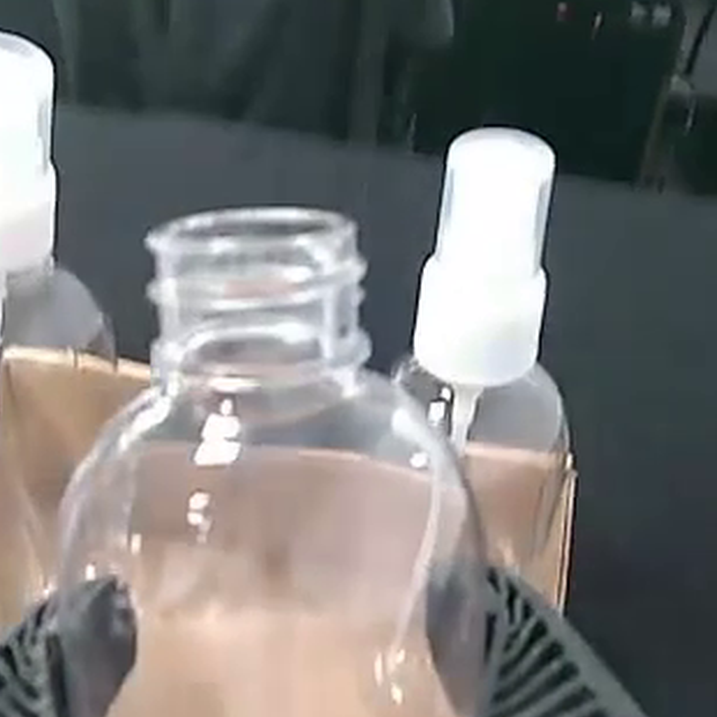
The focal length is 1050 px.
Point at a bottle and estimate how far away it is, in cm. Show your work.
Position in the image: (276, 676)
Edge pixels: (58, 593), (484, 593)
Size in pixels = 484 - 58 = 426 px
Real size ≈ 4.6 cm
Depth = focal length * real size / size in pixels = 1050 * 4.6 / 426 = 11.3 cm
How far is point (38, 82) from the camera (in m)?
0.189
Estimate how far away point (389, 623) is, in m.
0.109
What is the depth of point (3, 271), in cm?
21.0
